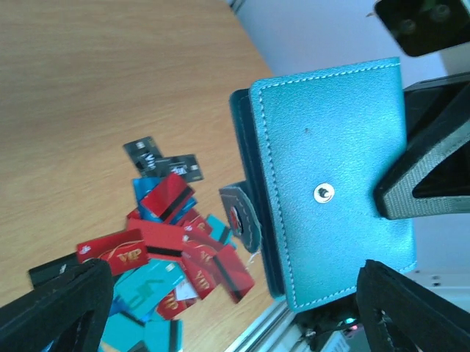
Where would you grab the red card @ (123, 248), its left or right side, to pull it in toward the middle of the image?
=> Right
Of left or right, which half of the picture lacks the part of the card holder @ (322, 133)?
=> Left
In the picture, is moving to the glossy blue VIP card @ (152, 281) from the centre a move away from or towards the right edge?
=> Away from
